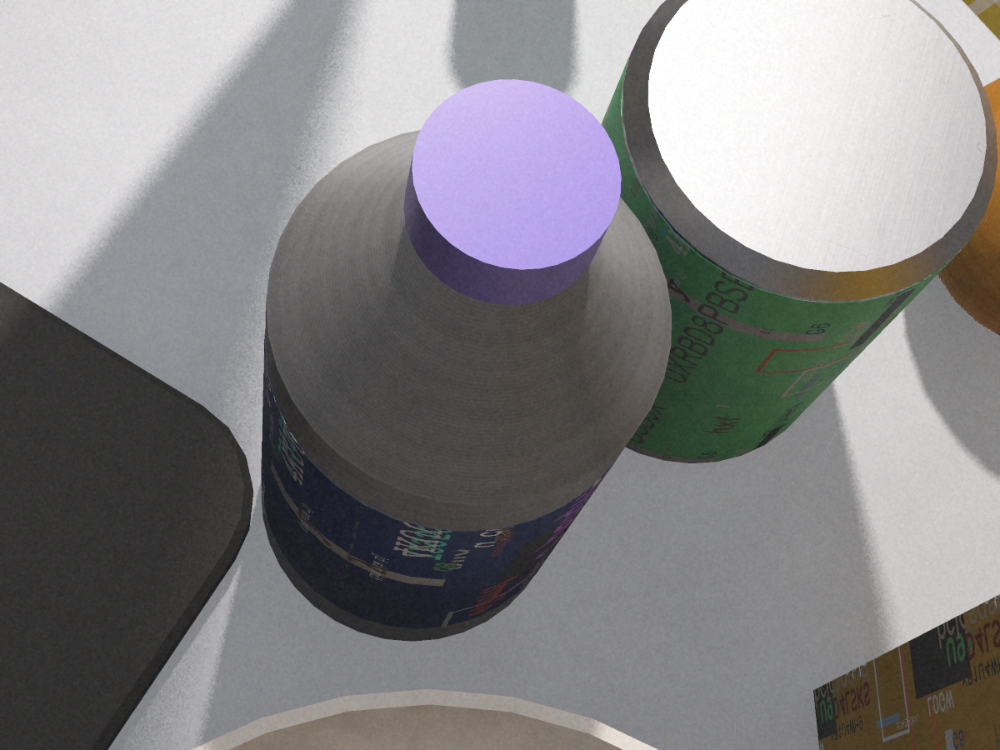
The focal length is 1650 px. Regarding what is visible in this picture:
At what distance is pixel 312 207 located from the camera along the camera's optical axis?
277 millimetres

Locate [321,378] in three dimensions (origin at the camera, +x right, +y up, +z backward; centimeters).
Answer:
(-2.9, -0.1, -26.5)

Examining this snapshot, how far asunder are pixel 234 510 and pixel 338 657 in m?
0.041

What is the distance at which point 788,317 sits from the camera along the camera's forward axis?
0.309 metres

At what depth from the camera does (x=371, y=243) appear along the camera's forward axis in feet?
0.838

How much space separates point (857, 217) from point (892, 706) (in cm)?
10.3

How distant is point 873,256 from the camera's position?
30.1cm

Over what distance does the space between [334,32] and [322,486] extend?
0.175 m

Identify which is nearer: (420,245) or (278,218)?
(420,245)

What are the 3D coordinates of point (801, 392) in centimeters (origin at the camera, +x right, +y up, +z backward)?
(6.5, -0.4, -35.5)

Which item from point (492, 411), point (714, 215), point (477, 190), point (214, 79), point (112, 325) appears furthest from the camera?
point (214, 79)

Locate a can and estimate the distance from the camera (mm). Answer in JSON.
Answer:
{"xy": [791, 196], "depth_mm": 303}

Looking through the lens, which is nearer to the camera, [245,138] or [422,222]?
[422,222]

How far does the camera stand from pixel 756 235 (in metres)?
0.299

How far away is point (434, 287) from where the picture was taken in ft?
0.808

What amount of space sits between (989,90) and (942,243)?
4.12 inches

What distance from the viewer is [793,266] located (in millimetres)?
299

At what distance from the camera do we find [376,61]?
42.6 centimetres
